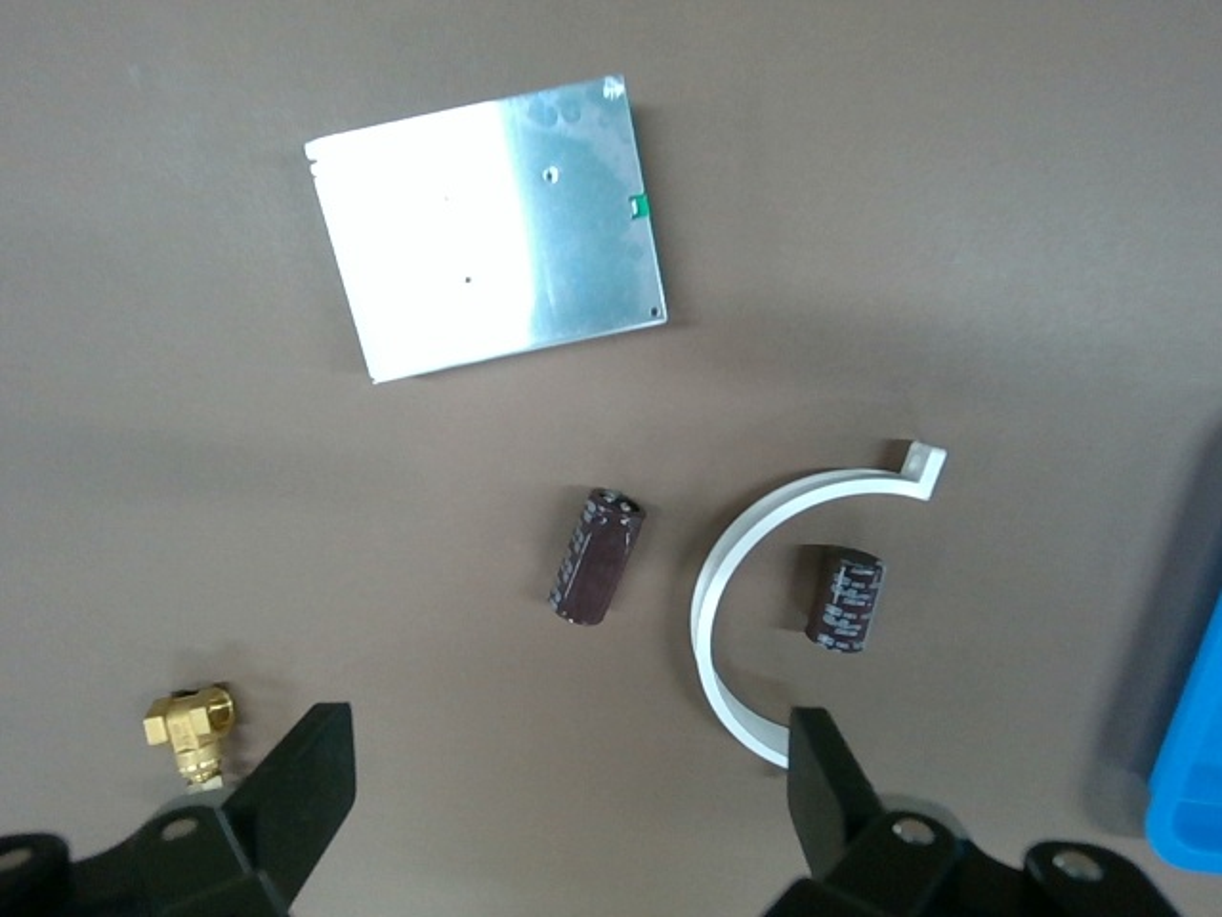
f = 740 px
Prompt: Pushing the dark cylindrical electrolytic capacitor seen at (850, 574) from its right side in the image, would it travel toward the middle or the edge of the photo?
Response: the middle

Prompt: If a gripper meant to grasp the rightmost of the dark cylindrical electrolytic capacitor seen at (850, 574) or the dark brown electrolytic capacitor seen at (608, 526) in the image slipped onto the other one, which did it end up grasping?
Response: the dark brown electrolytic capacitor

